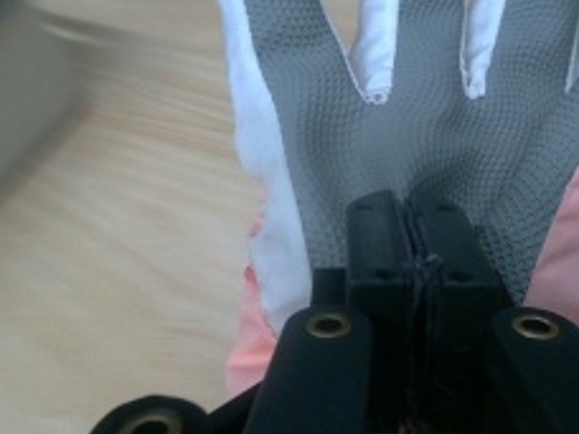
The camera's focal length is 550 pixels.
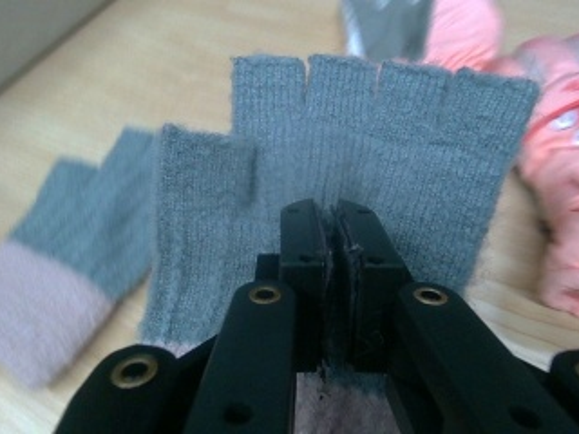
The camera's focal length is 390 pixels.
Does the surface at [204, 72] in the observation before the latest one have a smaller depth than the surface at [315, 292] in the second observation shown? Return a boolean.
false
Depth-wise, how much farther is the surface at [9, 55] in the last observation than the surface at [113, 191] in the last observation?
3 inches
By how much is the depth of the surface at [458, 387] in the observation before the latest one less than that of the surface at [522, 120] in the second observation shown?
1 inch
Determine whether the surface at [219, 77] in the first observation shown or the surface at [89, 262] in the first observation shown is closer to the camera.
the surface at [89, 262] in the first observation shown
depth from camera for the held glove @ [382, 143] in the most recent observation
4 inches
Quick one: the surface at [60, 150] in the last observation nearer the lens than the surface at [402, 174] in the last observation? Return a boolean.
false
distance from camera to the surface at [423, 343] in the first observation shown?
3 inches
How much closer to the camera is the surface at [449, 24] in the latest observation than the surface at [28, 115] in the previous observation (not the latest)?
2 inches
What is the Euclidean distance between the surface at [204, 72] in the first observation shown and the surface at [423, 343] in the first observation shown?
11 inches
